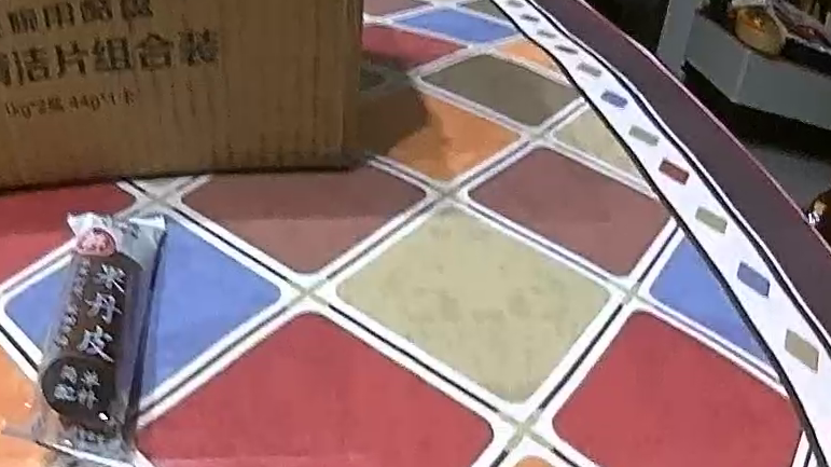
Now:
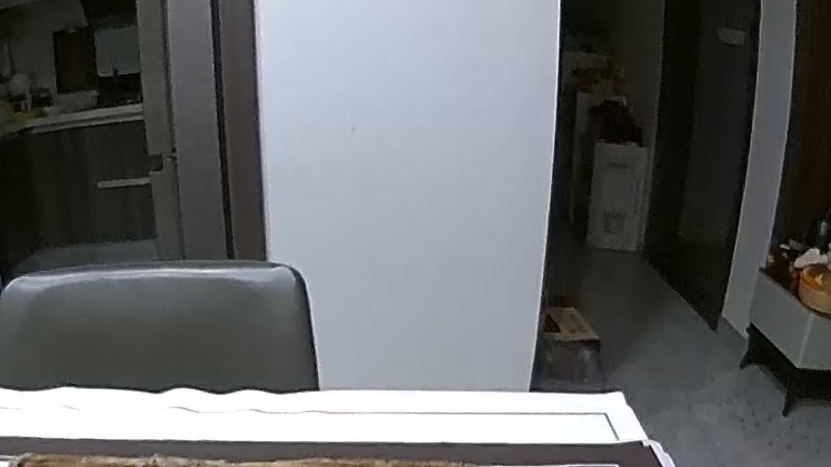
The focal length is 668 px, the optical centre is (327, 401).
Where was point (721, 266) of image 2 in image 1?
[657, 16]
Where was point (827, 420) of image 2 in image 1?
[763, 164]
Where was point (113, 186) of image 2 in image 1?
out of view
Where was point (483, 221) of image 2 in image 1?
out of view
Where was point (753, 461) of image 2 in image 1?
hidden
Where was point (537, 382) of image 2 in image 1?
[459, 80]
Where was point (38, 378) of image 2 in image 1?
out of view
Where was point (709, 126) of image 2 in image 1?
out of view
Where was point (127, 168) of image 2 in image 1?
out of view
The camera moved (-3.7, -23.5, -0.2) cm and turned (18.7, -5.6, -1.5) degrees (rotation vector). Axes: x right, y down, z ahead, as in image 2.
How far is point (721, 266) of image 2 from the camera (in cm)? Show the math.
Match in image 1: (657, 16)
Lens distortion: too large to triangulate
Depth by eye ≈ 240.4 cm
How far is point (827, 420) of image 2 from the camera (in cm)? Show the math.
Match in image 1: (763, 164)
Lens distortion: too large to triangulate
Depth by eye ≈ 185.7 cm
